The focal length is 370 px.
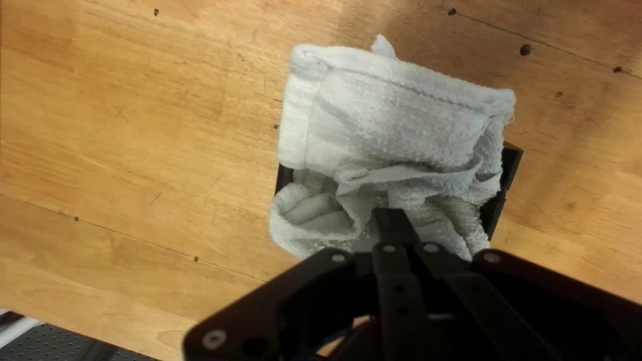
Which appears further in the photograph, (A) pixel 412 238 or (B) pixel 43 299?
(B) pixel 43 299

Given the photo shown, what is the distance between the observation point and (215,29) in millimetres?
324

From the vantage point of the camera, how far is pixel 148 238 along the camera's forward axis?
1.296ft

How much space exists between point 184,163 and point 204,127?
0.044 m

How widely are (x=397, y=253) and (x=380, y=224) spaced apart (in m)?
0.026

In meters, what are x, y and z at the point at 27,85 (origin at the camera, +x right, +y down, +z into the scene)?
(-0.285, -0.093, 0.356)

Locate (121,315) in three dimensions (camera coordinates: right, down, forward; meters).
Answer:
(-0.234, 0.155, 0.429)

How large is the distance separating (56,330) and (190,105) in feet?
3.489

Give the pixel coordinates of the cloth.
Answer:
(400, 116)

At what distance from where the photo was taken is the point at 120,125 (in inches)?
14.14

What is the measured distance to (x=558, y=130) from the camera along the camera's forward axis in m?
0.323

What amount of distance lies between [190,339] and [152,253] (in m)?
0.353

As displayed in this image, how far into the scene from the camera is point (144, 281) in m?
0.412

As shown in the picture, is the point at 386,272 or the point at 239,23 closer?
the point at 386,272

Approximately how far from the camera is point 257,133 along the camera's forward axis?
349 mm

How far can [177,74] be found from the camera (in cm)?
33.9

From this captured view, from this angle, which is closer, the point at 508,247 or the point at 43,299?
the point at 508,247

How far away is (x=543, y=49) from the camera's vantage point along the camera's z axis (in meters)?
0.305
